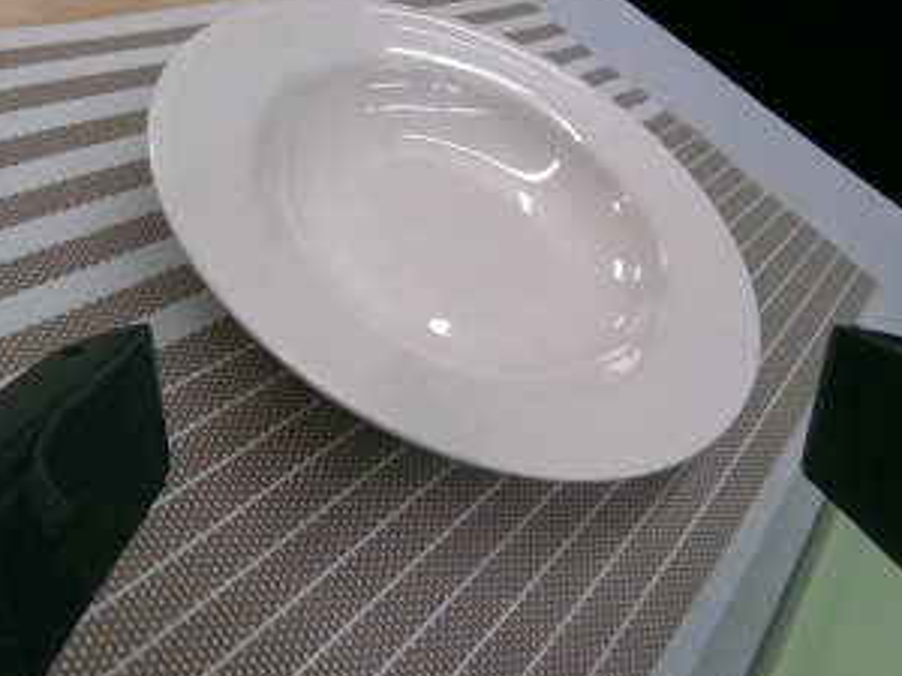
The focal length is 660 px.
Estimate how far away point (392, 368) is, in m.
0.17
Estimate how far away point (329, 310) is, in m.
0.17
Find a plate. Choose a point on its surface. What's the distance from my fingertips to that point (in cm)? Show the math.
Where the fingertips would meet: at (472, 348), depth ≈ 11.2 cm
Plate: at (452, 235), depth ≈ 24.3 cm
Ahead = object depth − fingertip depth = 24.3 − 11.2 = 13.1 cm
Right of the fingertips ≈ 0.4 cm
Down from the fingertips ≈ -4.0 cm
Total distance = √(ahead² + right² + down²) = √(13.1² + 0.4² + (-4.0)²) = 13.7 cm
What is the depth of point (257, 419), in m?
0.18
